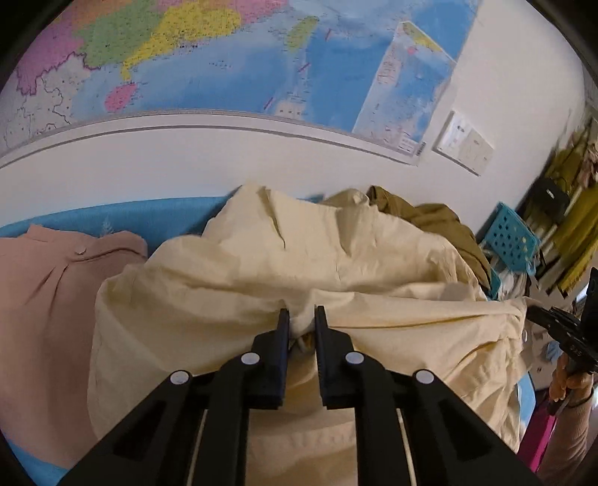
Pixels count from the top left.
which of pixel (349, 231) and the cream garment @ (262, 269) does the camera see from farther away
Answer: Pixel (349, 231)
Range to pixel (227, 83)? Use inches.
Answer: About 6.4 in
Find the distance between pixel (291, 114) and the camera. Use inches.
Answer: About 8.3 in
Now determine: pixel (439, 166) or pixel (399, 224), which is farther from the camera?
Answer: Pixel (439, 166)
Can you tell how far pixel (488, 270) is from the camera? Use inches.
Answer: About 14.3 in
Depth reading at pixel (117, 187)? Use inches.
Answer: About 7.6 in
